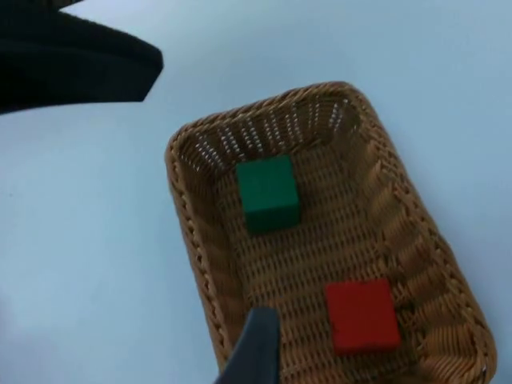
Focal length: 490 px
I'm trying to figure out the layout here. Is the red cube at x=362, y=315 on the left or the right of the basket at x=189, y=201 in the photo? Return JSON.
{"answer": "right"}
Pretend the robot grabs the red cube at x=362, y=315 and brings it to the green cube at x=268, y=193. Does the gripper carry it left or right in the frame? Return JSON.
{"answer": "left"}
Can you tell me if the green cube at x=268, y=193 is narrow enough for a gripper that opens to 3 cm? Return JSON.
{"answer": false}
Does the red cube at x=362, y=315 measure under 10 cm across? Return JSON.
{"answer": true}
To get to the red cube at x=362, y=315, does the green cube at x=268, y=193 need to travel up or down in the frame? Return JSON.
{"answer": "down"}
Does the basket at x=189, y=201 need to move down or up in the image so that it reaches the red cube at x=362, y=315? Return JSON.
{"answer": "down"}
